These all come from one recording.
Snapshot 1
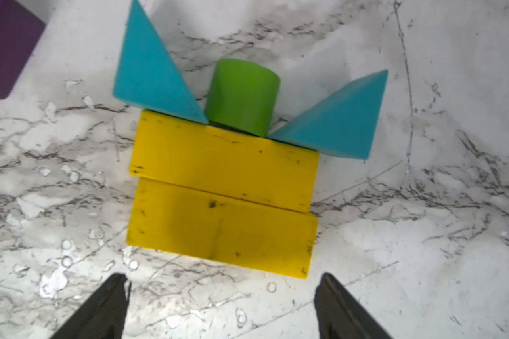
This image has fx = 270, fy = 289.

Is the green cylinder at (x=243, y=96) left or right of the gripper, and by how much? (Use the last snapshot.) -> 0.8 cm right, more or less.
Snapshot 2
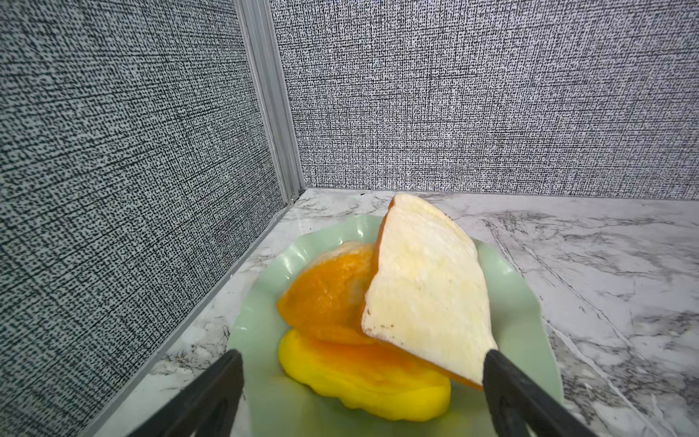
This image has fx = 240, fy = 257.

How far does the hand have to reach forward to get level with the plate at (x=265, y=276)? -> That'd be 11.5 cm.
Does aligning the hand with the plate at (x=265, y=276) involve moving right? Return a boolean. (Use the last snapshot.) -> false
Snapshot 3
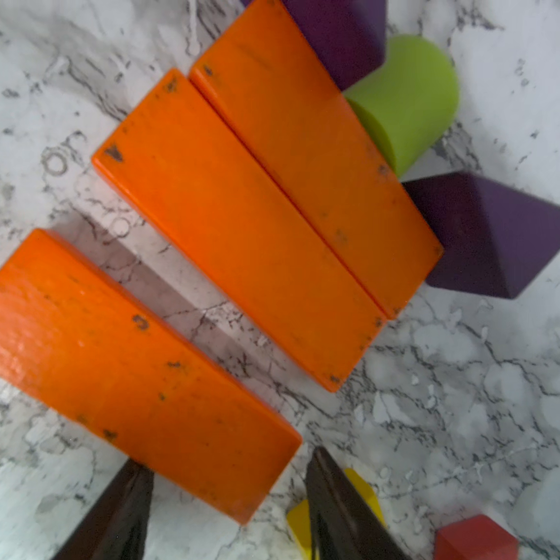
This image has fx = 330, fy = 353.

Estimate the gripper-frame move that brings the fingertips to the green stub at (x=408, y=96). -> You'd move 4.9 cm right, 9.1 cm up and 4.3 cm forward.
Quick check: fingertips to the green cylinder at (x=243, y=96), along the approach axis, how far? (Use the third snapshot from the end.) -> Something like 6.1 cm.
